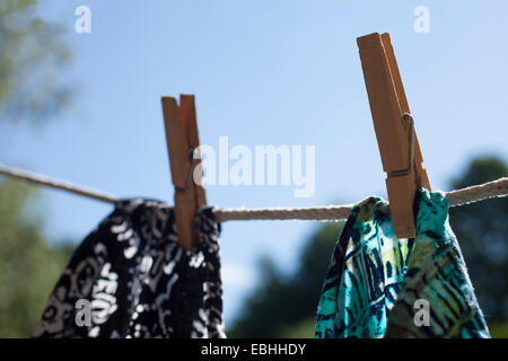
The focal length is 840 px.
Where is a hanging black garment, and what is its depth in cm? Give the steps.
Position in the image: (139, 279)
Edges: (46, 306), (218, 258)
Size in pixels = √((218 − 46)² + (306 − 258)²) = 179 px
True size ≈ 9.1 cm
Distance = focal length × true size ÷ size in pixels = 840 × 9.1 ÷ 179 = 42.7 cm
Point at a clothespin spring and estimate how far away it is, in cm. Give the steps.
Position in the image: (411, 147)
Edges: (404, 175), (410, 114)
Size in pixels = √((410 − 404)² + (175 − 114)²) = 61 px
True size ≈ 2.4 cm
Distance = focal length × true size ÷ size in pixels = 840 × 2.4 ÷ 61 = 33.0 cm
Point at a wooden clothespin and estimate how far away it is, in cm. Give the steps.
Position in the image: (393, 130)
Edges: (375, 33), (413, 236)
Size in pixels = √((413 − 375)² + (236 − 33)²) = 207 px
True size ≈ 8.1 cm
Distance = focal length × true size ÷ size in pixels = 840 × 8.1 ÷ 207 = 32.9 cm
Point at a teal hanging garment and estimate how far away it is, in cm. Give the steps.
Position in the image: (399, 276)
Edges: (324, 281), (466, 274)
Size in pixels = √((466 − 324)² + (281 − 274)²) = 142 px
True size ≈ 5.6 cm
Distance = focal length × true size ÷ size in pixels = 840 × 5.6 ÷ 142 = 33.1 cm
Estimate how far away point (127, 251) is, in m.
0.440
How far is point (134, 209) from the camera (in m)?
0.454
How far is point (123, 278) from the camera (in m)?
0.434
